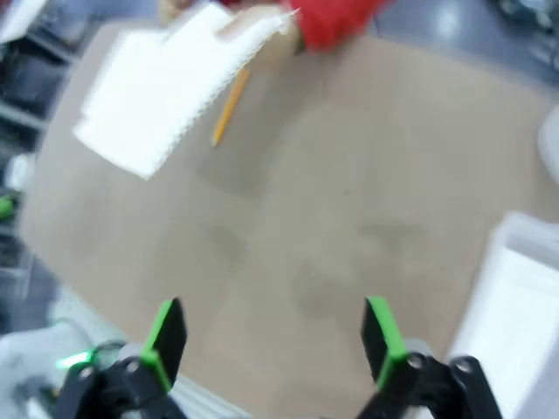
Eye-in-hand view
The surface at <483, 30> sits 117.2 centimeters from the camera.
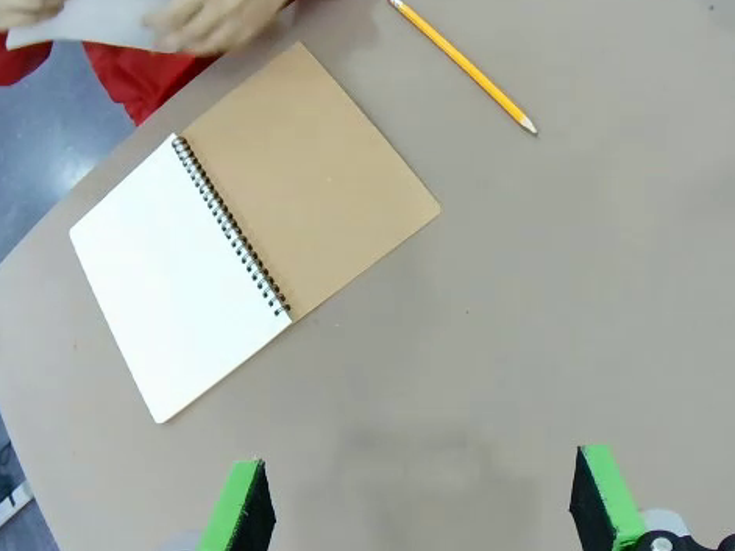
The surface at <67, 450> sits 44.8 centimeters from the camera.
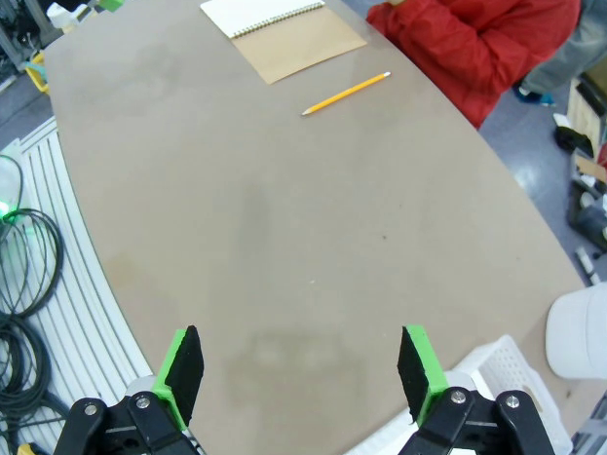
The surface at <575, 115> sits 171.2 centimeters from the camera.
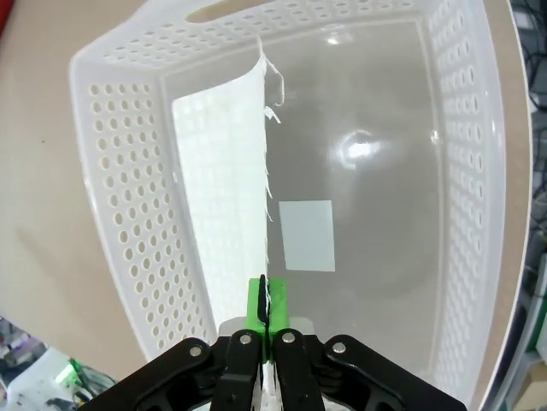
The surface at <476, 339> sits 11.5 centimeters from the camera.
